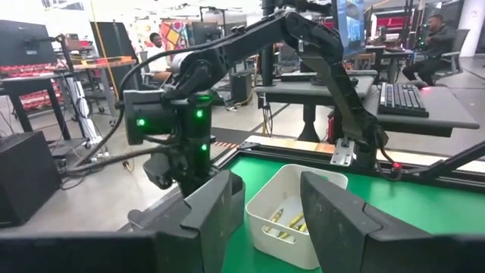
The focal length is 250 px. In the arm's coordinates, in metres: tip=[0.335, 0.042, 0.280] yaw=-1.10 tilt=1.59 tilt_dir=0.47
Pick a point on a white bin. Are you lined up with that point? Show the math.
White bin: pixel (278, 196)
Spot straight below the gripper: below the image
Error right in the image ≈ 0.051 m
Error up in the image ≈ 0.362 m
Image right, in the arm's axes = (cos(yaw), sin(yaw)) = (cos(-1.10), sin(-1.10)) = (0.454, -0.891)
Image up, in the arm's axes = (-sin(yaw), cos(yaw)) = (0.891, 0.454)
Move = error right × image right + error up × image up = 0.051 × (0.454, -0.891) + 0.362 × (0.891, 0.454) = (0.346, 0.119) m
Goal = tip + move = (0.335, 0.042) + (0.346, 0.119) = (0.681, 0.161) m
Length of the move = √(0.346² + 0.119²) = 0.366 m
Lined up (within 0.02 m)? 0.366 ≥ 0.02, so no
